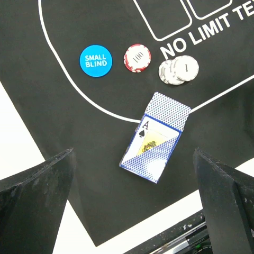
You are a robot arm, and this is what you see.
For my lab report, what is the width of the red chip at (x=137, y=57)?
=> 4 centimeters.
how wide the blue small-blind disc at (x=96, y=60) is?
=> 5 centimeters.
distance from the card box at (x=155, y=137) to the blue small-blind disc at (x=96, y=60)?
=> 15 centimeters.
